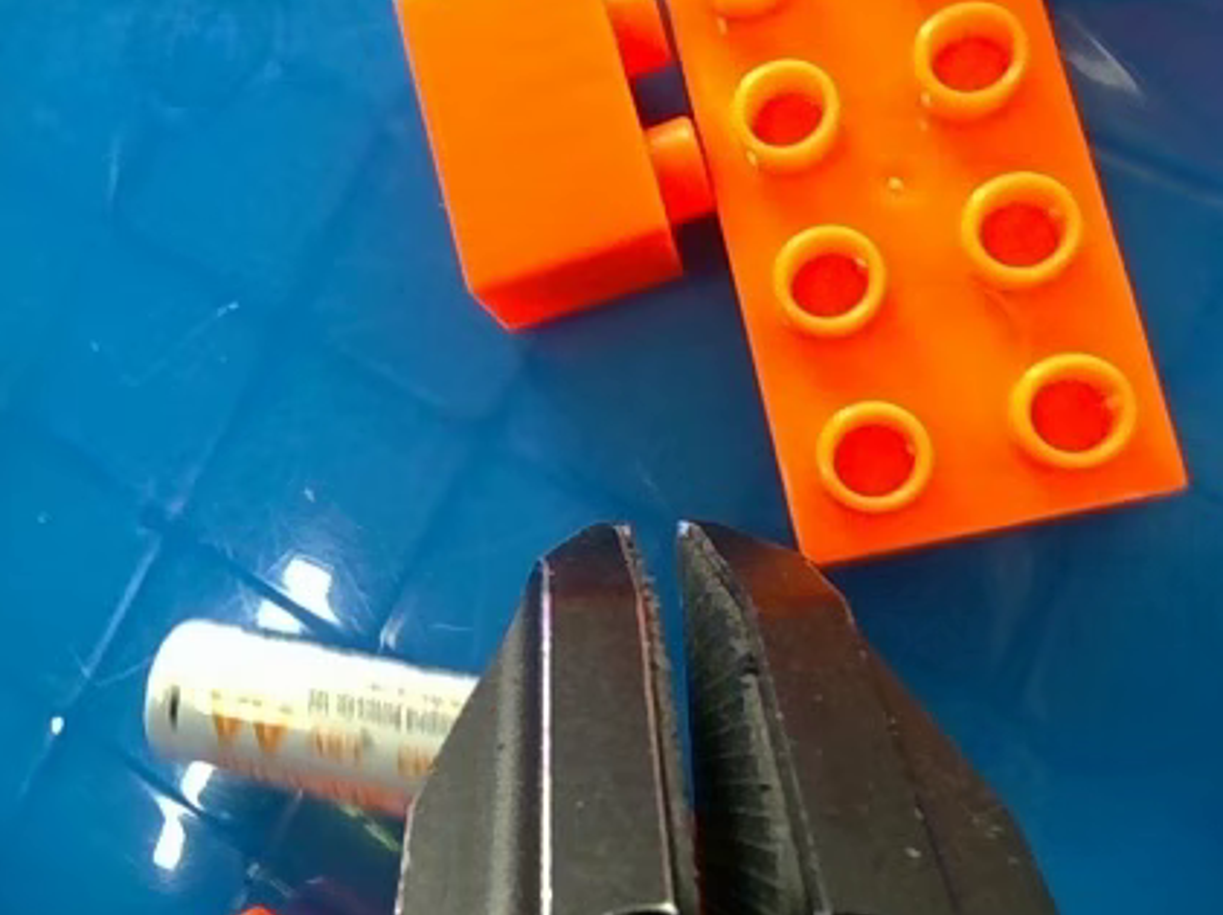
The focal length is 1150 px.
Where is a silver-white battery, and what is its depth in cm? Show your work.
Pixel: (294, 713)
Edge pixels: (289, 785), (319, 646)
Size in the image = √((319 − 289)² + (785 − 646)²) = 142 px
Actual size ≈ 1.4 cm
Depth = focal length × actual size ÷ size in the image = 1150 × 1.4 ÷ 142 = 11.3 cm
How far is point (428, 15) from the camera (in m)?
0.108
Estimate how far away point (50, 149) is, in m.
0.142
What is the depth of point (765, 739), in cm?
6.8
